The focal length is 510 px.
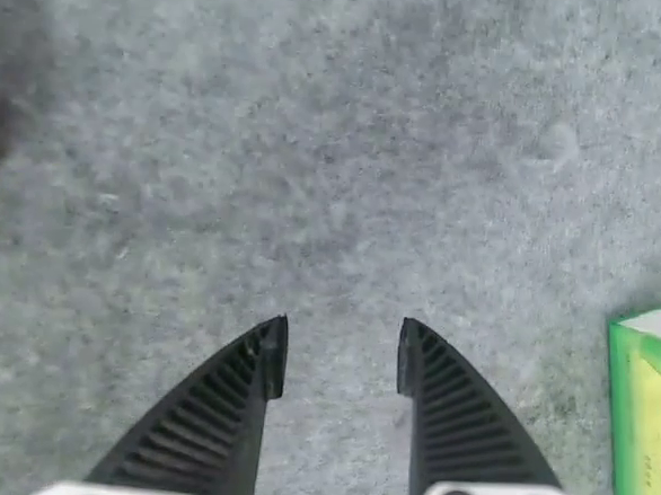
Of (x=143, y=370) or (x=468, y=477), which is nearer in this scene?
(x=468, y=477)

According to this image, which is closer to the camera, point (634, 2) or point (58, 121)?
point (58, 121)

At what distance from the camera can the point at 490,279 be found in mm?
236

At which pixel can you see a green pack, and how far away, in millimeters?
(654, 416), 232 millimeters

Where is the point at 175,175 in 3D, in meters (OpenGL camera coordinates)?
(-0.060, 0.028, -0.201)

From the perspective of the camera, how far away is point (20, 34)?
0.186 m

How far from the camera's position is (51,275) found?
0.196 m

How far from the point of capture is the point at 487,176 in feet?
0.752

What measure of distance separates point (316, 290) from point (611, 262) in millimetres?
148

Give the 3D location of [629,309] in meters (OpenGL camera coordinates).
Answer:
(0.151, -0.031, -0.252)

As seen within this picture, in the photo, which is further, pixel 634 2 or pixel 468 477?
pixel 634 2

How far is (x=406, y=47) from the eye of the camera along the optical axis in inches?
8.45

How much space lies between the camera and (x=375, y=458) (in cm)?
23.4

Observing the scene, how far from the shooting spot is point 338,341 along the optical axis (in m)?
0.224

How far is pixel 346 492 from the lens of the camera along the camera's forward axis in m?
0.232

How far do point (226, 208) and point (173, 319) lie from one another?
1.96 inches
